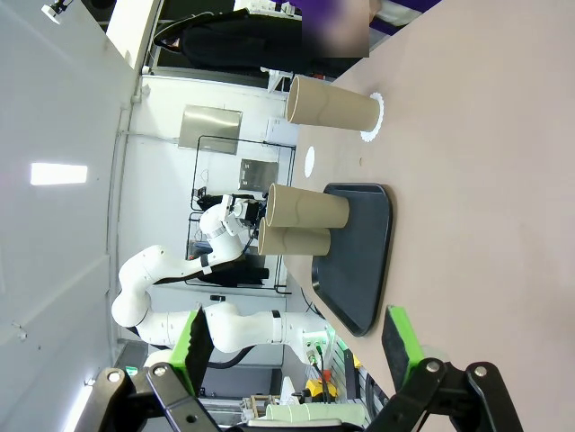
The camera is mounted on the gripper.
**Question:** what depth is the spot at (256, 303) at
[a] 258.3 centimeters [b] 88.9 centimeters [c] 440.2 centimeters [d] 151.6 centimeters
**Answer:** c

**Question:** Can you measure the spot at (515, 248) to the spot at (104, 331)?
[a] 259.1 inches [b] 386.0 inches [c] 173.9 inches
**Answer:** c

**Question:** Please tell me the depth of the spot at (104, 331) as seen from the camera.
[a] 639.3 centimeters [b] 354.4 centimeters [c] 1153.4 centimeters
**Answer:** b

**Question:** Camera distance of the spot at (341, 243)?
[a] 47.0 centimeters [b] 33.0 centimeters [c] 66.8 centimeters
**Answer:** c

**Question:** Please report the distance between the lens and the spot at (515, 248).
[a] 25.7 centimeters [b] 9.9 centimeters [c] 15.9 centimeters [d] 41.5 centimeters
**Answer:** a

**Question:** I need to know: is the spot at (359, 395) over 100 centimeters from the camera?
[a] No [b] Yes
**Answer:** a

